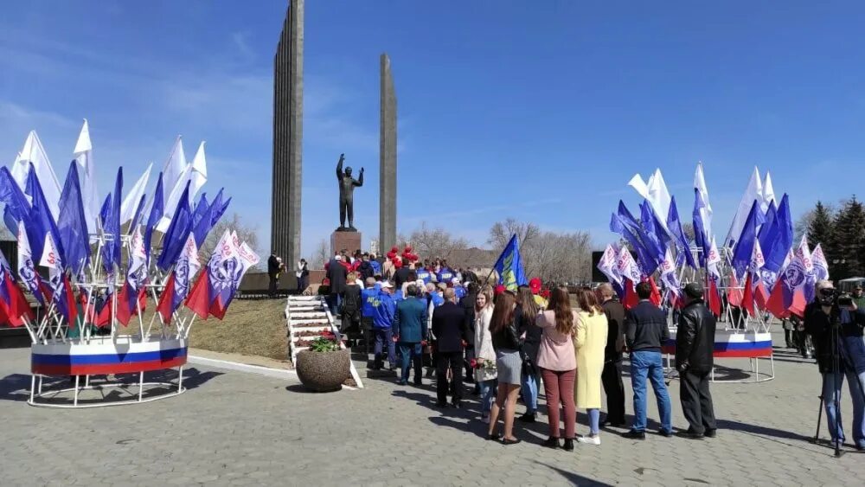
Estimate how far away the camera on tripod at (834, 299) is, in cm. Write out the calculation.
Edge pixels: (818, 296), (851, 298)
Physical size ≈ 36.5 cm
Apparent size = √((851 − 818)² + (298 − 296)²) = 33 px
Focal length ≈ 610 px
Distance from the camera = focal length × physical size ÷ apparent size = 610 × 36.5 ÷ 33 = 674.7 cm
